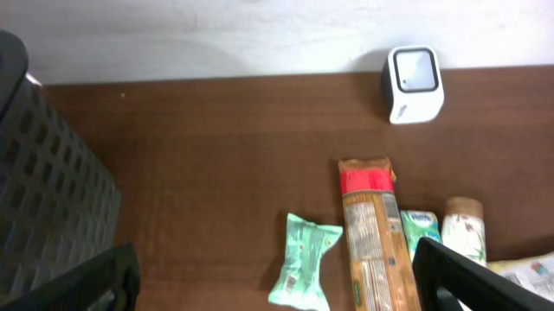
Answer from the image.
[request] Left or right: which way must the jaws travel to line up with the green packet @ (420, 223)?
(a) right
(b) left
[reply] (a) right
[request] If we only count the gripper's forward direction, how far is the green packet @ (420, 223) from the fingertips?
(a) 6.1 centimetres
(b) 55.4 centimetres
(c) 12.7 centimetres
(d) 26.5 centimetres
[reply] (d) 26.5 centimetres
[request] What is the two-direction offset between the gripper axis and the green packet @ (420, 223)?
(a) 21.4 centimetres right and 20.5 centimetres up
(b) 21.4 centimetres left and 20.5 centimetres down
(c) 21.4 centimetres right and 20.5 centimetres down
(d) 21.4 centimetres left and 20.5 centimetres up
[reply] (c) 21.4 centimetres right and 20.5 centimetres down
